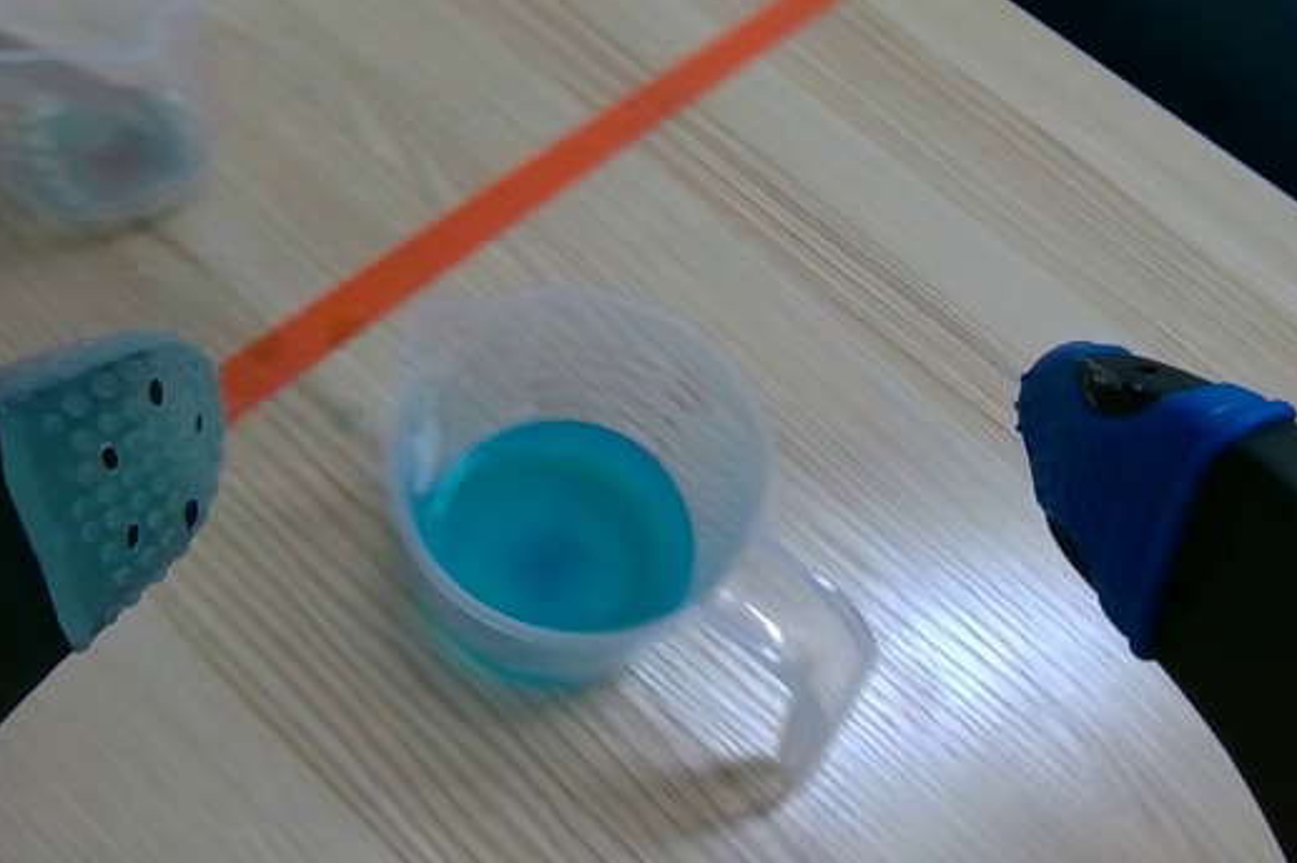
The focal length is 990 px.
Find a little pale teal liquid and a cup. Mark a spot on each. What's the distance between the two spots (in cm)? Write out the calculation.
Little pale teal liquid: pixel (558, 523), depth: about 29.6 cm
Cup: pixel (608, 380), depth: about 27.8 cm
Gap across the image: about 4.7 cm
Depth gap = 29.6 - 27.8 = 1.8 cm
Total distance = sqrt(gap across the image^2 + depth gap^2) = sqrt(4.7^2 + 1.8^2) = 5.0 cm
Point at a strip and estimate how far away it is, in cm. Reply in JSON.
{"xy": [267, 362], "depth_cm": 31.9}
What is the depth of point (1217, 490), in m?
0.084
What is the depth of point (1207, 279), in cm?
44.5
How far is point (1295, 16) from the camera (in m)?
0.499
